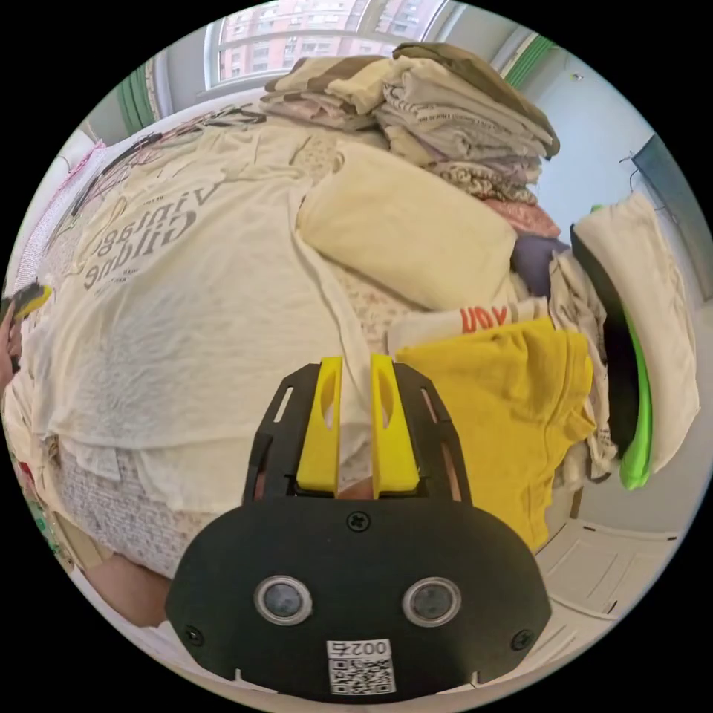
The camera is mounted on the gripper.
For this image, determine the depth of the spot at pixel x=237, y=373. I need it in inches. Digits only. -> 7.7
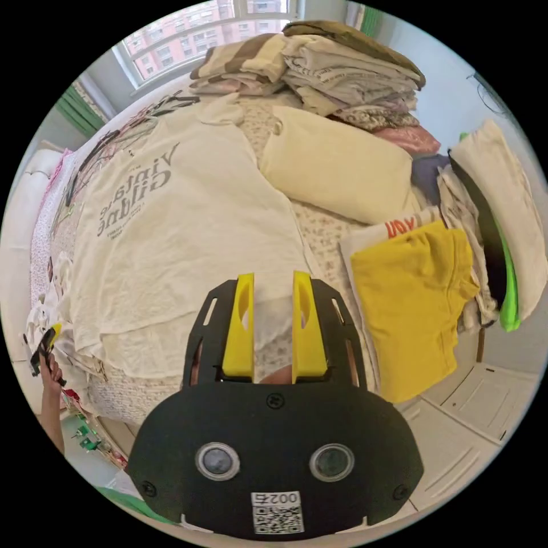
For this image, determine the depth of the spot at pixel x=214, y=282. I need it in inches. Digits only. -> 10.2
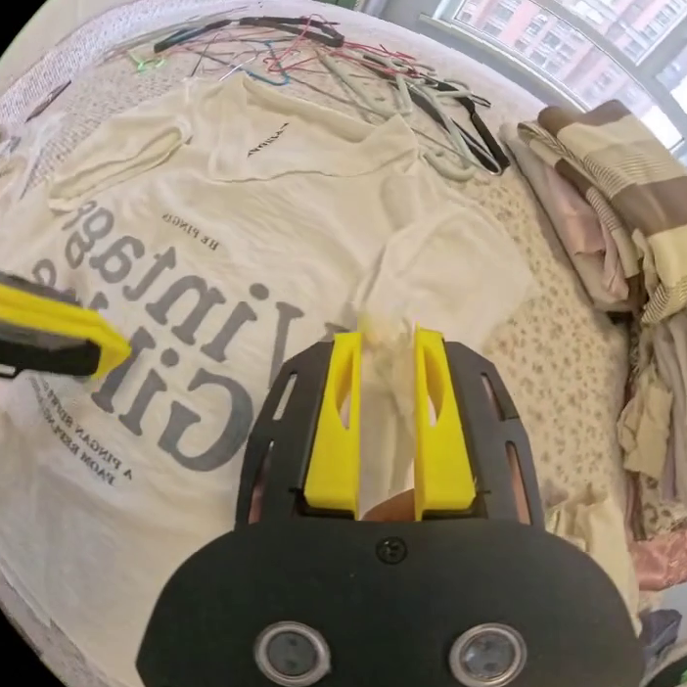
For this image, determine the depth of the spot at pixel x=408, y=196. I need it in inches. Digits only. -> 9.9
